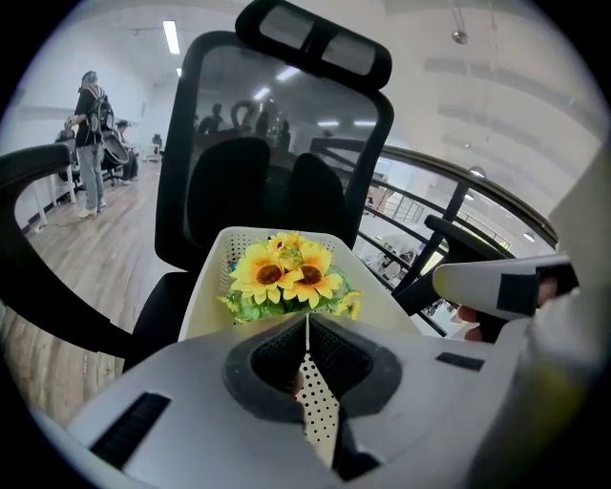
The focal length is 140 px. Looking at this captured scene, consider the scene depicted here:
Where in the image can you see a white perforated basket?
(226, 249)

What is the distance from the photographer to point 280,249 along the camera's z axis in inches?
7.37

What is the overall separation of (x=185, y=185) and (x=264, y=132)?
17.3cm

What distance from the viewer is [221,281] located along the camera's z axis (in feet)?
0.64

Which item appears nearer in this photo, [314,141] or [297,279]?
[297,279]

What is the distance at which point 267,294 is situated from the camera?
0.523 feet

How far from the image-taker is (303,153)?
26.9cm

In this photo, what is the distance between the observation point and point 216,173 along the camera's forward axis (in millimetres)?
219

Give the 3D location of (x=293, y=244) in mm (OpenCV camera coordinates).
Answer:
(-21, 4, 213)

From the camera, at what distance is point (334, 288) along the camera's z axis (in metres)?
0.18

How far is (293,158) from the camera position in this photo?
0.869 feet

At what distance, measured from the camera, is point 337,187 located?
0.32 meters

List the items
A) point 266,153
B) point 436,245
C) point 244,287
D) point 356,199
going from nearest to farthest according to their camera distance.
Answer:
point 244,287
point 266,153
point 356,199
point 436,245

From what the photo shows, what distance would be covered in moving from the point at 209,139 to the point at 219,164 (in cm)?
5.0

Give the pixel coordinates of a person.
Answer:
(88, 134)

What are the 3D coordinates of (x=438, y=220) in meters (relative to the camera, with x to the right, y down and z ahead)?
(0.235, -0.040, 0.208)

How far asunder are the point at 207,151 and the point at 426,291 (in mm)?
484

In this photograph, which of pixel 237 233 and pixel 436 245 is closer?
pixel 237 233

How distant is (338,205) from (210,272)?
289mm
